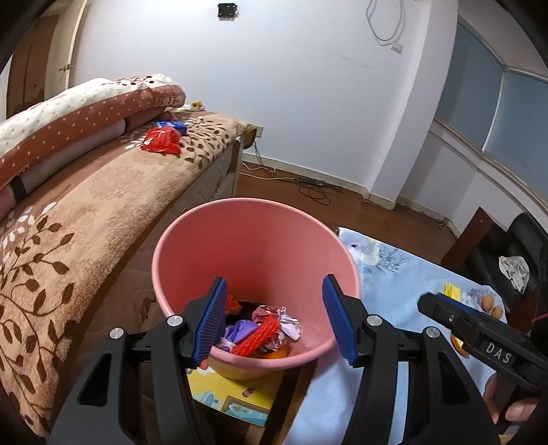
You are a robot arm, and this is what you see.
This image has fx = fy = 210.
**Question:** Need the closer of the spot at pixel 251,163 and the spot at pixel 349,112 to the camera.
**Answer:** spot at pixel 349,112

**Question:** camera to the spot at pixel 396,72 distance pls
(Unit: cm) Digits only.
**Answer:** 110.1

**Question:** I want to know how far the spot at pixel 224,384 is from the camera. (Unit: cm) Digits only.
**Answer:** 28.0

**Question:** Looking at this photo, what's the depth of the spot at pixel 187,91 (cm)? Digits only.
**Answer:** 137.7

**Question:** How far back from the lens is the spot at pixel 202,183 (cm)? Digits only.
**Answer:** 51.4

